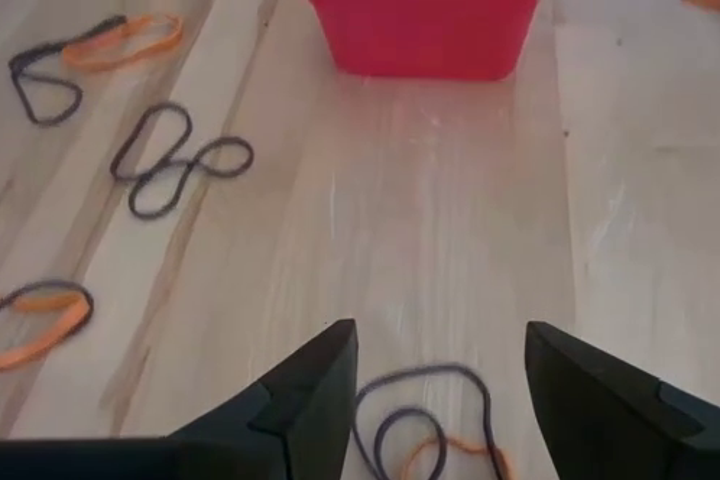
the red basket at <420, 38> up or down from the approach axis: up
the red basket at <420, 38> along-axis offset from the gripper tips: 18.3cm
